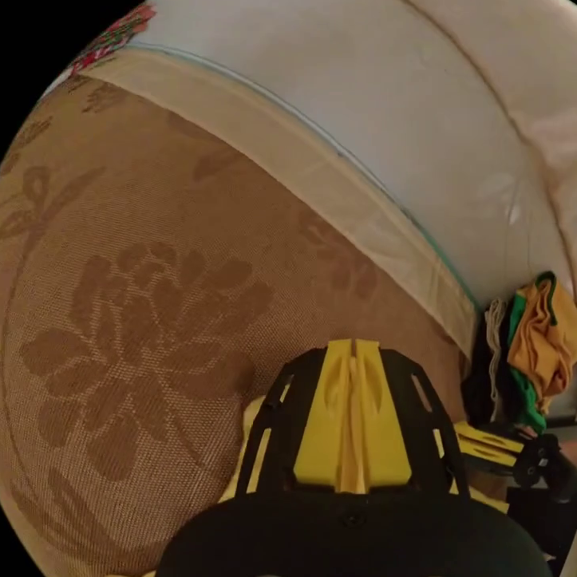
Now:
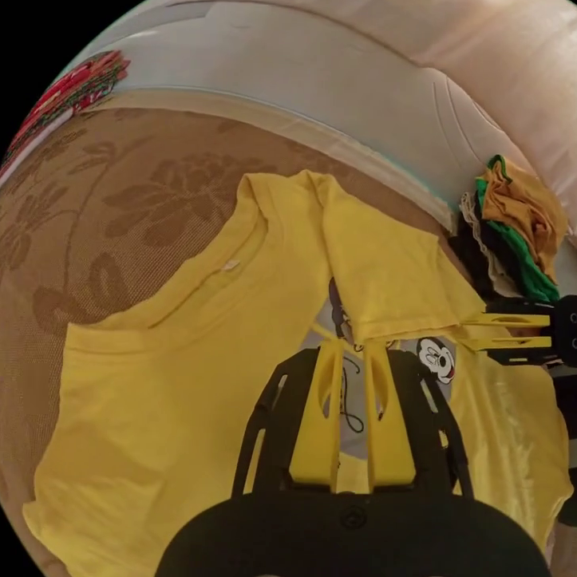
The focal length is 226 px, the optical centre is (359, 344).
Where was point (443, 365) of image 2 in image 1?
hidden
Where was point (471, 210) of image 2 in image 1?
[496, 327]
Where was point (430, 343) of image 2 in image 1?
hidden
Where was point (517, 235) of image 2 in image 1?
[532, 389]
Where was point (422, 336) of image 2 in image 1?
hidden
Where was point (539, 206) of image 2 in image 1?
[567, 353]
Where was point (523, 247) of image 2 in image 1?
[532, 400]
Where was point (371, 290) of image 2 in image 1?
hidden
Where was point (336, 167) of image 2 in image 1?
[361, 273]
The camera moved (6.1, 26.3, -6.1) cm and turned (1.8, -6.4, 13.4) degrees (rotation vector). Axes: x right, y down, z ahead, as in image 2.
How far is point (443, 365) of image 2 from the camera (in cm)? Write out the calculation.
Same point in image 1: hidden, so can't triangulate
Depth ≈ 30.7 cm
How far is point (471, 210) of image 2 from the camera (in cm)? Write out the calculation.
Same point in image 1: (496, 327)
Lens distortion: too large to triangulate
Depth ≈ 52.0 cm
